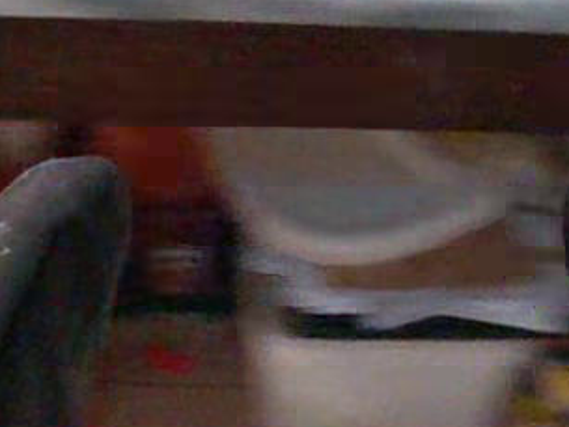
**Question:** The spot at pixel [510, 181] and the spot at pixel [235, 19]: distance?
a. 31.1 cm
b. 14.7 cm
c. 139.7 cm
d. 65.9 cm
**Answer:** d. 65.9 cm

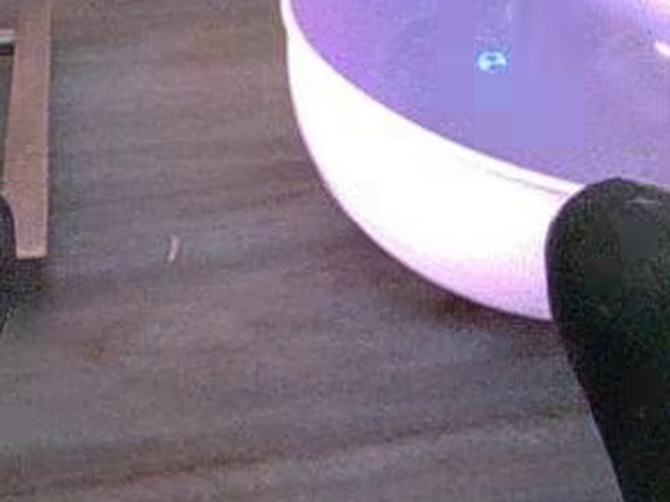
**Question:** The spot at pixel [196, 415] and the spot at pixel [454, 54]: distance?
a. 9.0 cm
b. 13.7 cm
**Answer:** b. 13.7 cm

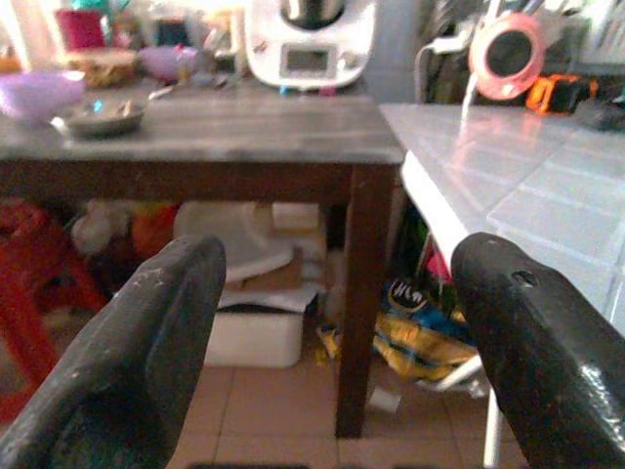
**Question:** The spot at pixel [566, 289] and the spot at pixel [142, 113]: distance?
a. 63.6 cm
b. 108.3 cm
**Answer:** a. 63.6 cm

